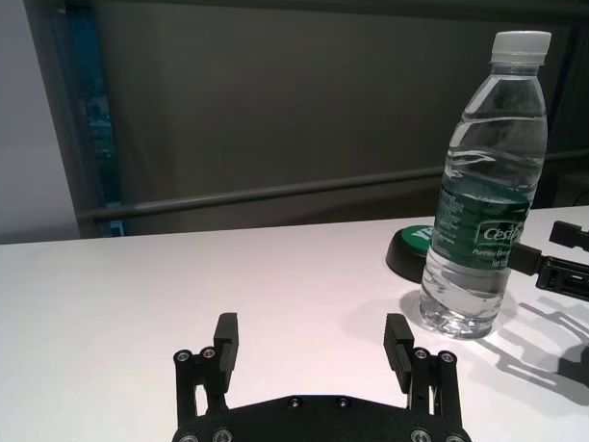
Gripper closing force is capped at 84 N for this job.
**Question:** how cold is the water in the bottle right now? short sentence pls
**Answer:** Can't tell the water's temperature from a photo.

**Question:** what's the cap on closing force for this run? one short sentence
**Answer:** Closing force is capped at 84 N.

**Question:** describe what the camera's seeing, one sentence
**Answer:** A clear plastic water bottle with a green label stands on a white table by a round black object with a green top, with black gripper fingers at the bottom and another black mechanical part at the right edge.

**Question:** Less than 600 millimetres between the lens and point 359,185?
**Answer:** nope

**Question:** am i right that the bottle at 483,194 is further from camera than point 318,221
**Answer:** nope

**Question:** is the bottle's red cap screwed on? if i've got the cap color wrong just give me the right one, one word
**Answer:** White

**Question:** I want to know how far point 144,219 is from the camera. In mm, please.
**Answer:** 898 millimetres

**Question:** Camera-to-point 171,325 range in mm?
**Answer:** 325 millimetres

